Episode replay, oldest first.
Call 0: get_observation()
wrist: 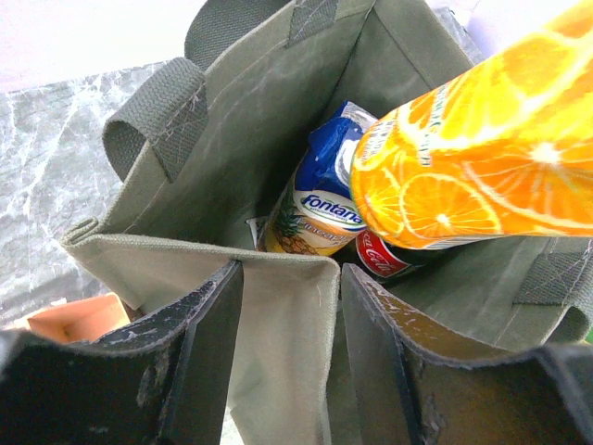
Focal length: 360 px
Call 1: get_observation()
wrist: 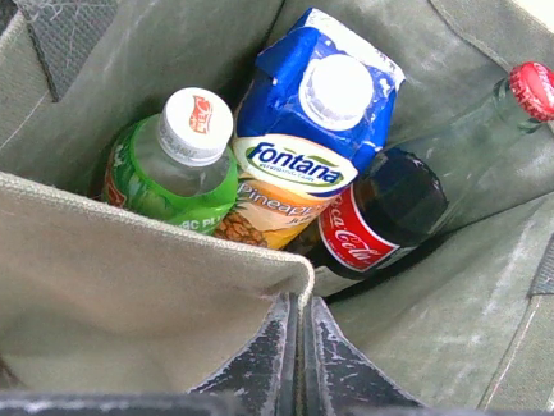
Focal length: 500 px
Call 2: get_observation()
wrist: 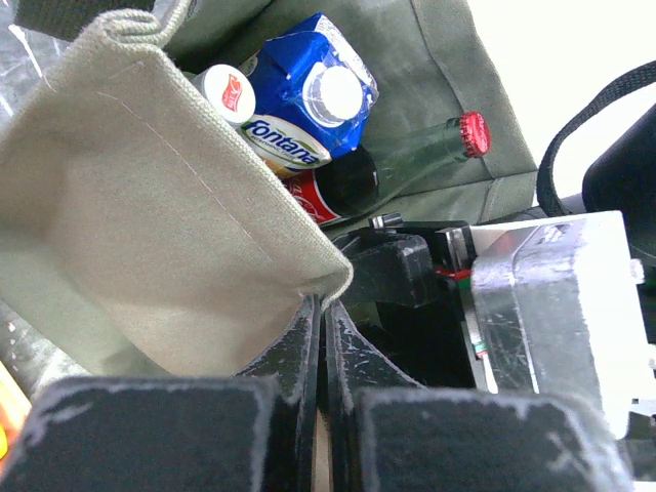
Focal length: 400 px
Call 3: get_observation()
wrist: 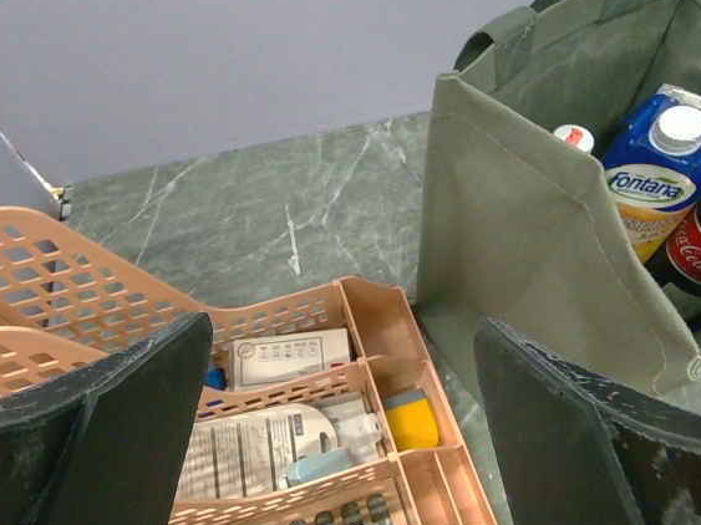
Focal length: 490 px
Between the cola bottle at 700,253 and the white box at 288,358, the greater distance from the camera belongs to the white box.
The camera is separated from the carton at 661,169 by 0.345 metres.
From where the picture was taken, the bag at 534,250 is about 0.308 metres away.
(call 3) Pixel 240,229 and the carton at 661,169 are 0.439 metres apart.
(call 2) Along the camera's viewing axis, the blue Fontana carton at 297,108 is 0.225 metres out.
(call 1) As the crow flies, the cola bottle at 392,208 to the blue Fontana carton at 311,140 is 0.068 metres.
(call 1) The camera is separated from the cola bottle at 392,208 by 0.280 metres.
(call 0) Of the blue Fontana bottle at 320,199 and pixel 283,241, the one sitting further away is pixel 283,241.
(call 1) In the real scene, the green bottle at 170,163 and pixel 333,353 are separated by 0.144 metres, point to point.
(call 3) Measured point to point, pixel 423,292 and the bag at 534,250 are 0.175 metres apart.
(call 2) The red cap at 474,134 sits 0.234 metres from the camera.
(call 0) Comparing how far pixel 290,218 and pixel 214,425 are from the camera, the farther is pixel 290,218.
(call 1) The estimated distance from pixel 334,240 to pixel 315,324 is 0.198 metres.
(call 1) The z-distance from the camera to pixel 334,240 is 0.316 metres.
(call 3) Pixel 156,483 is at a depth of 0.109 metres.
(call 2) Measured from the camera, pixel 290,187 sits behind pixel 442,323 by 0.167 metres.
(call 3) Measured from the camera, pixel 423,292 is 0.473 metres away.
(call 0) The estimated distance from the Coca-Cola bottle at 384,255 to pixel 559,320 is 0.135 metres.
